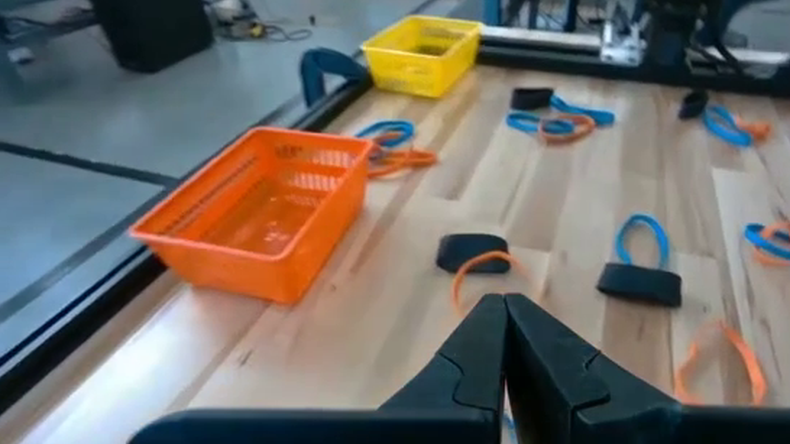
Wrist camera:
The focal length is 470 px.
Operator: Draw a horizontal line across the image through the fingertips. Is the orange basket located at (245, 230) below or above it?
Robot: above
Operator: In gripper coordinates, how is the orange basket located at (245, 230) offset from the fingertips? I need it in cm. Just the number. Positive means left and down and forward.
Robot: 19.1, 7.1, 26.3
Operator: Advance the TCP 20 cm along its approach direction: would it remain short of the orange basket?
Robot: yep
